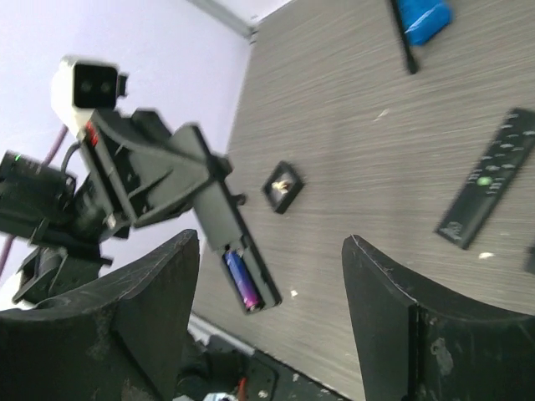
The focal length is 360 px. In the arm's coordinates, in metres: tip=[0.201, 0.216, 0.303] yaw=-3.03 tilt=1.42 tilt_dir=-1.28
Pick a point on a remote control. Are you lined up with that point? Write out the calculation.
Remote control: at (524, 124)
Going straight down, the gripper lands at: (528, 314)
Offset right in the image ≈ 0.049 m
Offset up in the image ≈ 0.170 m
Image right, in the arm's axes = (cos(yaw), sin(yaw)) = (cos(-3.03), sin(-3.03)) = (-0.994, -0.111)
Image up, in the arm's axes = (-sin(yaw), cos(yaw)) = (0.111, -0.994)
Move = offset right · image right + offset up · image up = 0.049 · (-0.994, -0.111) + 0.170 · (0.111, -0.994) = (-0.030, -0.174) m
New position = tip + move = (0.201, 0.216) + (-0.030, -0.174) = (0.171, 0.042) m
Distance to move = √((-0.030)² + (-0.174)²) = 0.177 m
Lined up (within 0.02 m)? 0.177 ≥ 0.02, so no
